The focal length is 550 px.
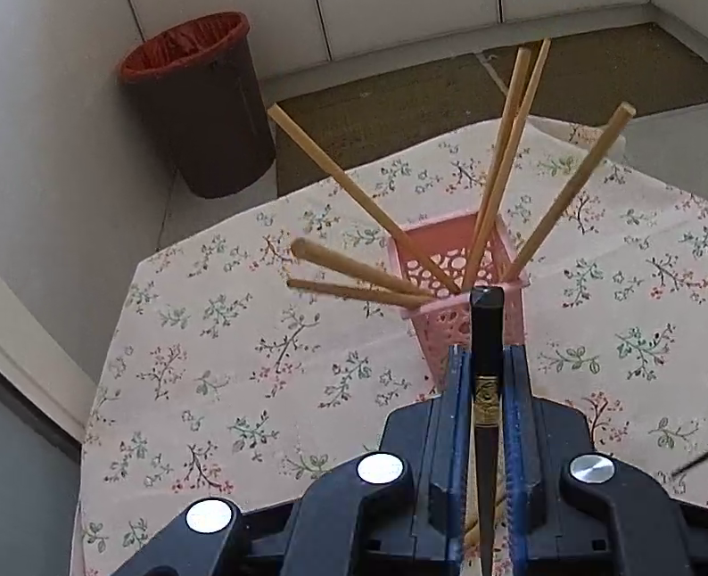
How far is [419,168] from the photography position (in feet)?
1.751

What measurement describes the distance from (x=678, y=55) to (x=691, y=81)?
0.121m

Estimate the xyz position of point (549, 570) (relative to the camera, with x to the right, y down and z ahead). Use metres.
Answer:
(0.023, 0.038, 0.063)

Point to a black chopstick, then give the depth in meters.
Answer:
(484, 359), 0.115 meters

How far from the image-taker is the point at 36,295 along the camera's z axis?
0.614 m

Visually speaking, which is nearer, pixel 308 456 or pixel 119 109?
pixel 308 456

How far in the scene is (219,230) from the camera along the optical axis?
0.561 metres

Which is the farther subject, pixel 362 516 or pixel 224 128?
pixel 224 128

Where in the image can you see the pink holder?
[457, 314]

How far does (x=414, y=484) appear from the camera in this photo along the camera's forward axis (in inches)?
3.12

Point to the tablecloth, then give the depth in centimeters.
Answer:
[670,341], 35.5 centimeters

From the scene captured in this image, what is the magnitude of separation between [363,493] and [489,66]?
4.082 ft

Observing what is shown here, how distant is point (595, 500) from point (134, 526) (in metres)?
0.404

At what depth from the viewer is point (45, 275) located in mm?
641

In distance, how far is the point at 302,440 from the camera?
15.40 inches

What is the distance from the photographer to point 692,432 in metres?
0.308

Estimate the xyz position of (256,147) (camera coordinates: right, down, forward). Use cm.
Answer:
(-19.9, -26.7, 104.7)

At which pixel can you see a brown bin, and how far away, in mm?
(206, 110), 922 mm

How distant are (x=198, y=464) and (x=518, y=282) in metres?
0.276

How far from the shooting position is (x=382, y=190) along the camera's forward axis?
528 mm

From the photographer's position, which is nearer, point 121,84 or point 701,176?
point 701,176
